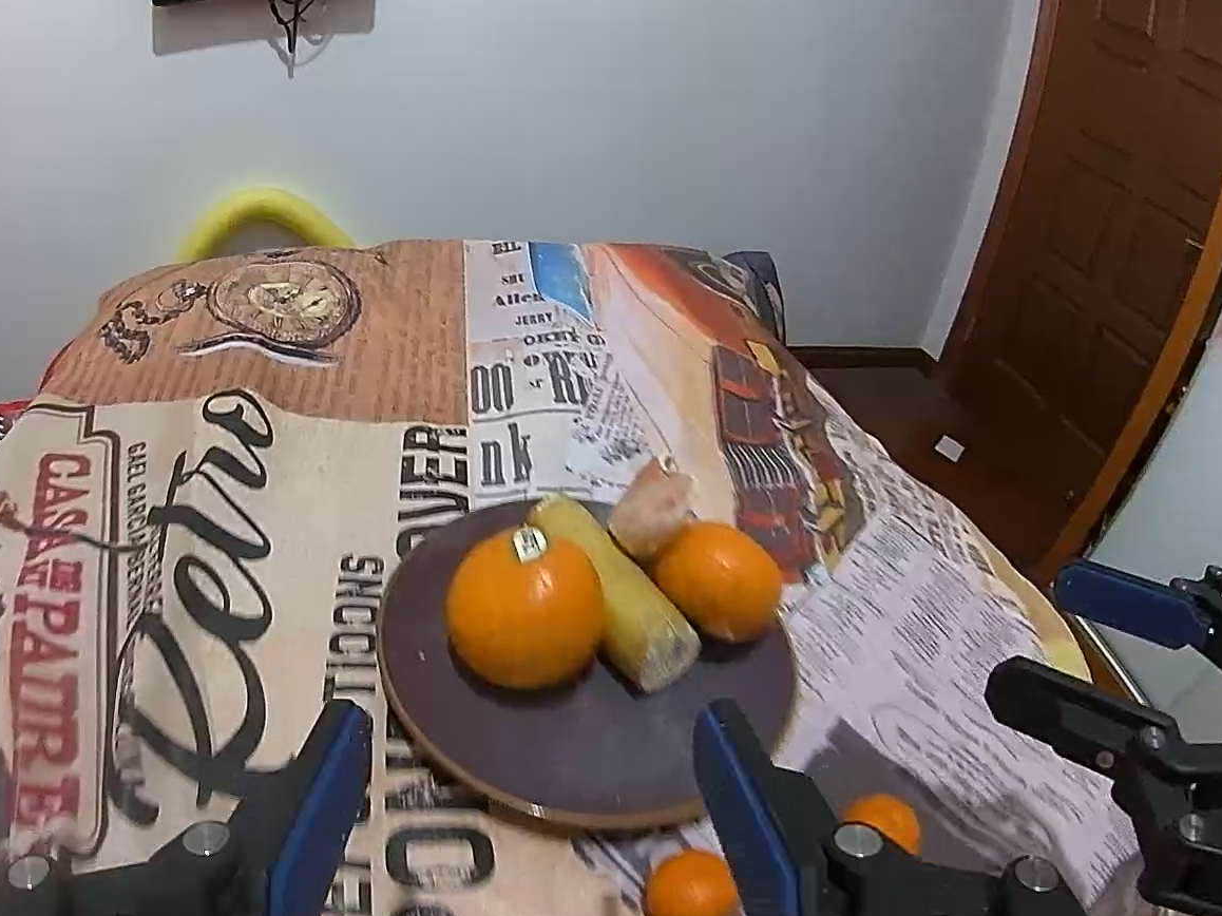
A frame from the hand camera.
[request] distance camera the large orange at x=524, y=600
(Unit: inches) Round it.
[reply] The camera is separated from the large orange at x=524, y=600 by 10 in.
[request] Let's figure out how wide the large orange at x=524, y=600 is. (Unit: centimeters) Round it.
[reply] The large orange at x=524, y=600 is roughly 6 cm across.
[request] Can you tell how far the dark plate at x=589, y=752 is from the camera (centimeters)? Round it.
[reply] The dark plate at x=589, y=752 sits 26 cm from the camera.
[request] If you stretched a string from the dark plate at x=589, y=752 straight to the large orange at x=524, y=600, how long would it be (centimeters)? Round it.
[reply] The dark plate at x=589, y=752 and the large orange at x=524, y=600 are 7 cm apart.
